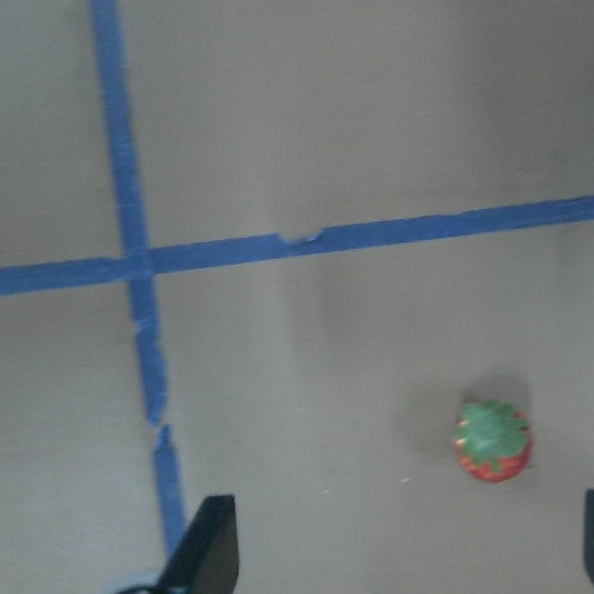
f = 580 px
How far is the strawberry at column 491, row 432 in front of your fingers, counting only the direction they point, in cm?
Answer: 5.9cm.
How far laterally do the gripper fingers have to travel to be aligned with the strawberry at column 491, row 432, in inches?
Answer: Right: 1.4in.
